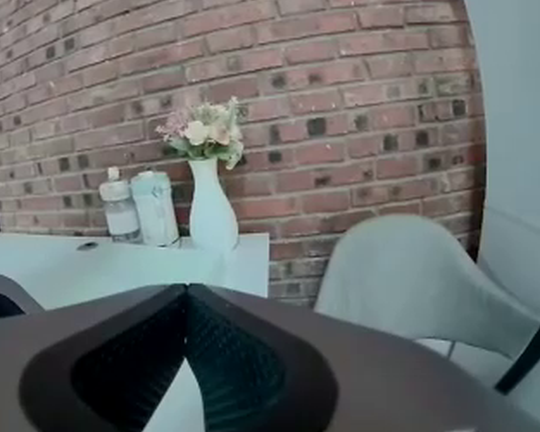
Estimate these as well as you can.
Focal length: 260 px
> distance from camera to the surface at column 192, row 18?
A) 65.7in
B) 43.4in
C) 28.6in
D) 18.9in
D)
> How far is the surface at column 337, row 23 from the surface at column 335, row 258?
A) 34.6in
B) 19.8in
B)
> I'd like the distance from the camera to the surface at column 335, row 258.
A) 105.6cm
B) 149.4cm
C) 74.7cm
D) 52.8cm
D)
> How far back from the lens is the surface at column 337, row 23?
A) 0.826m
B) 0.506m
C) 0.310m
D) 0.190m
B)
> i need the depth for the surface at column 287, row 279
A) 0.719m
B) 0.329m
A)
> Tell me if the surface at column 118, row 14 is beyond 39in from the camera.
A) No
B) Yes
A)
